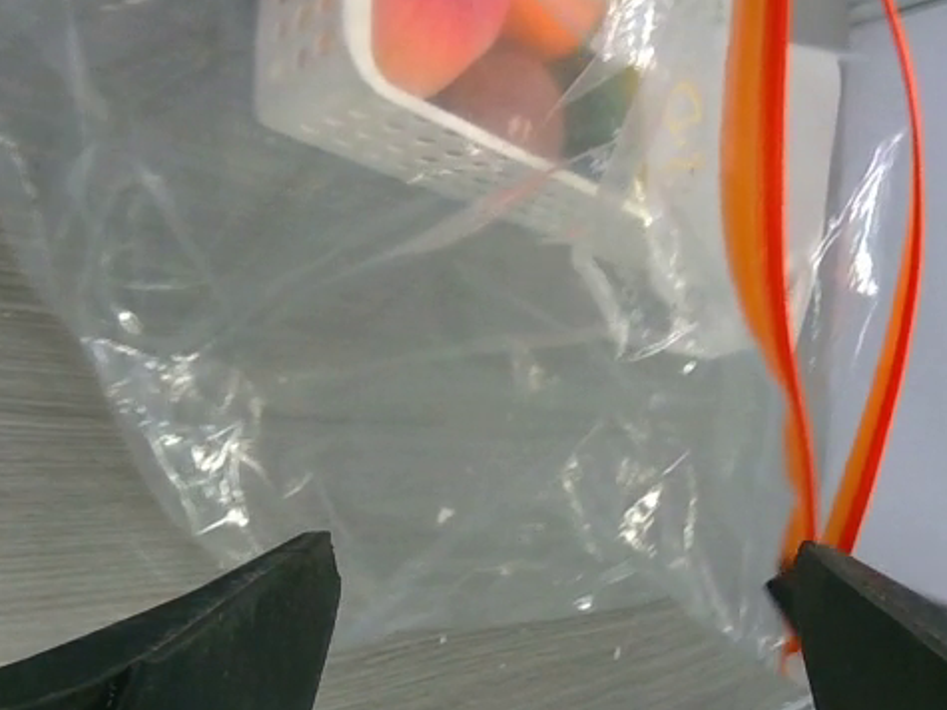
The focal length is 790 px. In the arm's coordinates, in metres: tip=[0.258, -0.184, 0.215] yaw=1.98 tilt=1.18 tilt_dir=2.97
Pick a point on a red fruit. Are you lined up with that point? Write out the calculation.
Red fruit: pixel (429, 26)
Where the gripper would land if it went straight down: (110, 510)
Error right in the picture: about 0.076 m
Error up in the picture: about 0.178 m
Picture right, in the arm's axes = (cos(yaw), sin(yaw)) = (cos(1.98), sin(1.98)) = (-0.398, 0.917)
Picture up, in the arm's axes = (-sin(yaw), cos(yaw)) = (-0.917, -0.398)
Move = error right * picture right + error up * picture up = 0.076 * (-0.398, 0.917) + 0.178 * (-0.917, -0.398) = (-0.193, -0.001) m
New position = tip + move = (0.258, -0.184) + (-0.193, -0.001) = (0.065, -0.185) m
Length of the move = sqrt((-0.193)^2 + (-0.001)^2) = 0.193 m
Lined up (within 0.02 m)? 0.193 >= 0.02, so no
